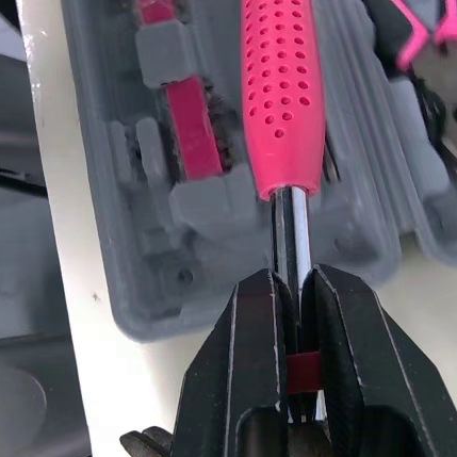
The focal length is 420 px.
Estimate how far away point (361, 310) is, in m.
0.07
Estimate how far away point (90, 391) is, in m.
0.18
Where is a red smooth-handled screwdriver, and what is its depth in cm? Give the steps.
Position in the image: (284, 114)
Opposite edges: (249, 154), (323, 152)
Span in pixels = sqrt((323 - 249)**2 + (154 - 152)**2) = 74 px
True span ~ 1.9 cm
Distance from the camera = focal length * true span / span in pixels = 420 * 1.9 / 74 = 10.8 cm
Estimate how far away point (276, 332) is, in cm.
6.9
